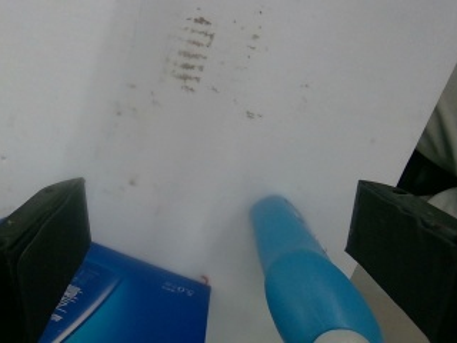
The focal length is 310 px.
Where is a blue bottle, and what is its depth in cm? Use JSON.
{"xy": [319, 306], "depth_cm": 16.9}
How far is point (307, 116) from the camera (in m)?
0.309
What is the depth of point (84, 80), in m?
0.329
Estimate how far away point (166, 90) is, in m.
0.321
